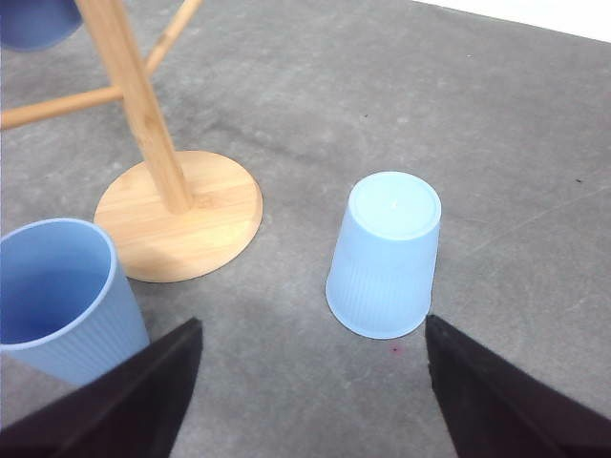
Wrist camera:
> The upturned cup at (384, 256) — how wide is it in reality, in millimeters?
It's about 69 mm across.
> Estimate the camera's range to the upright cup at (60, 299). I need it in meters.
0.299 m, roughly.
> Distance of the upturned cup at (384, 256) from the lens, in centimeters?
That's 26.3 cm.
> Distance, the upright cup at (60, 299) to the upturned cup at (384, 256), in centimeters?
Just about 22.2 cm.
